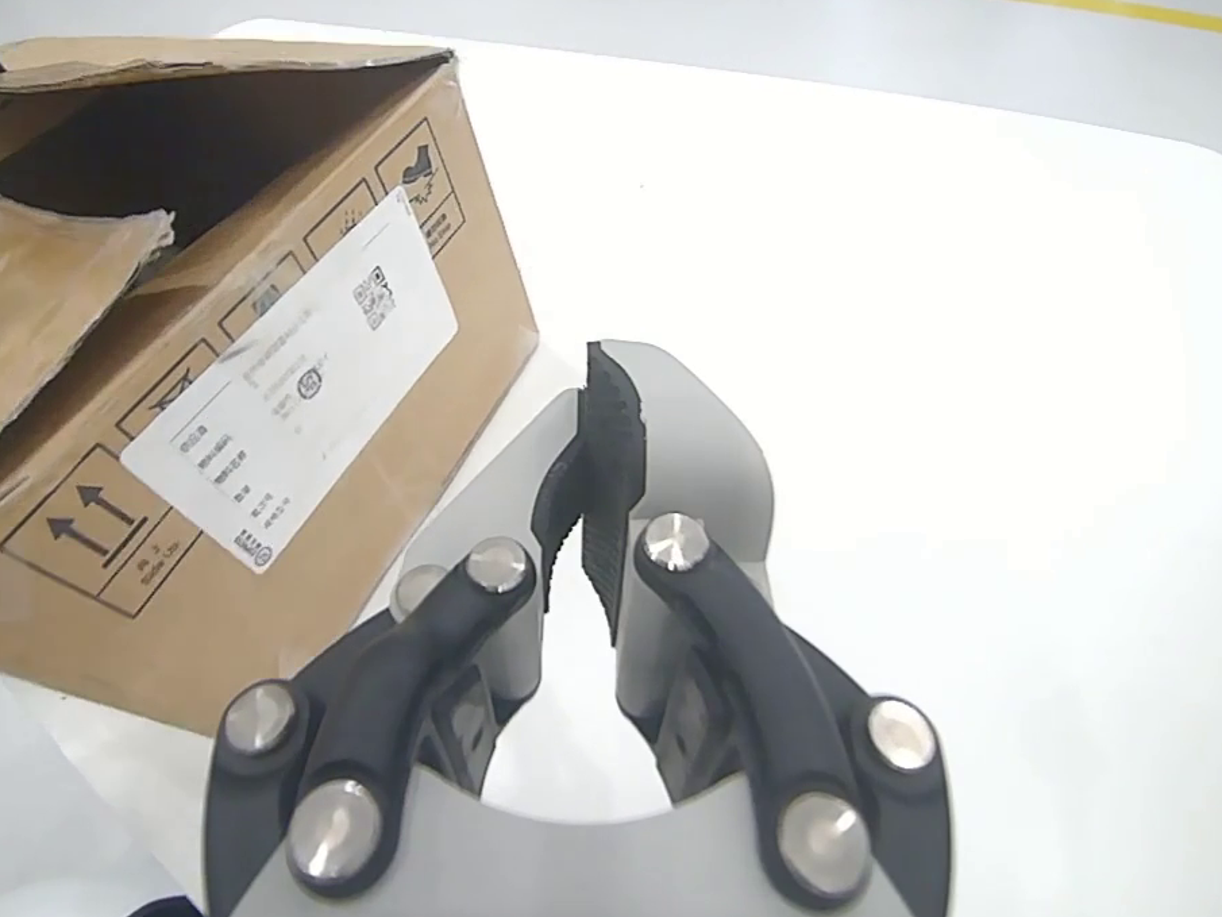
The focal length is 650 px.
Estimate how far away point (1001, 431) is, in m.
0.291
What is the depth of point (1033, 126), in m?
0.410
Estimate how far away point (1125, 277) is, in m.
0.329
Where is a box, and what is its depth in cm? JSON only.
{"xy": [116, 420], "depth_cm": 16.2}
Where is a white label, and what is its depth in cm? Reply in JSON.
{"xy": [261, 435], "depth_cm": 20.5}
